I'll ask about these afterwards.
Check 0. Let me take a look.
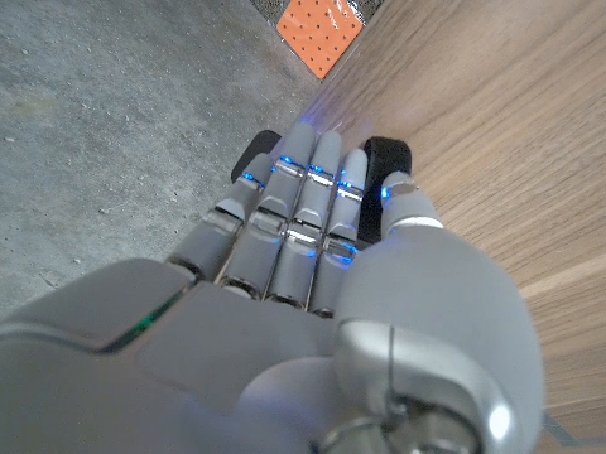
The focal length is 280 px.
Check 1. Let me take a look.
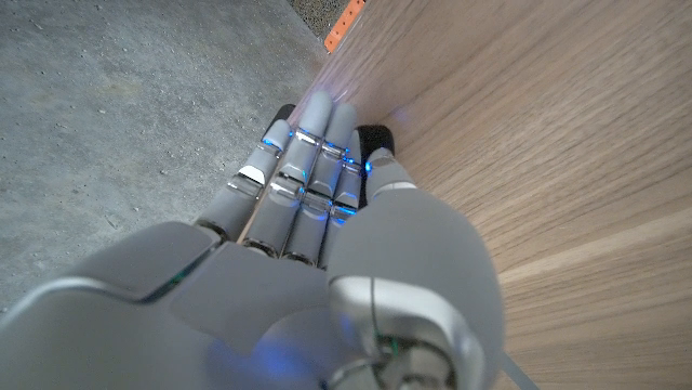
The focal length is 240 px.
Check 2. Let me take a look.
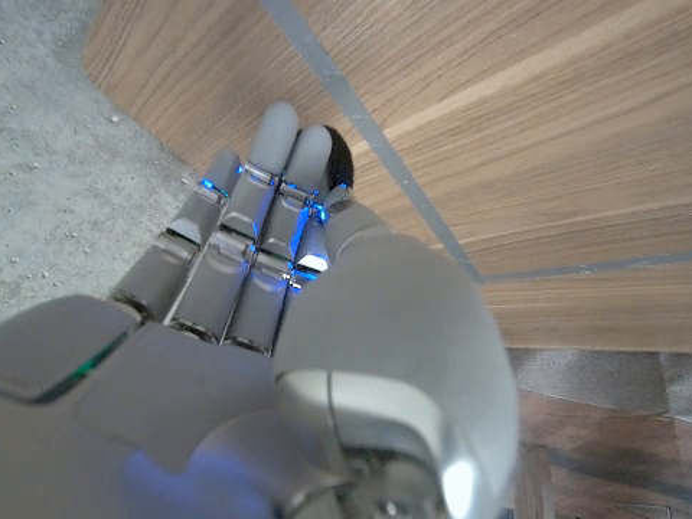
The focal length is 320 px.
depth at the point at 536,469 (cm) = 54
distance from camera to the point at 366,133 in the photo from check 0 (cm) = 18
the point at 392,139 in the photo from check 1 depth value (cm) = 17
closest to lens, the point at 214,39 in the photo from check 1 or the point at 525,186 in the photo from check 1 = point at 525,186 in the photo from check 1
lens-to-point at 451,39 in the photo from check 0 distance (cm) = 14
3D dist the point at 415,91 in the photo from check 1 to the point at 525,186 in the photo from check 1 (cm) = 10
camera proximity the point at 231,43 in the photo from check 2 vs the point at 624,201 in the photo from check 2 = point at 231,43 in the photo from check 2
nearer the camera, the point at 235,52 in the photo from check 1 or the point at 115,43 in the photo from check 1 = point at 115,43 in the photo from check 1
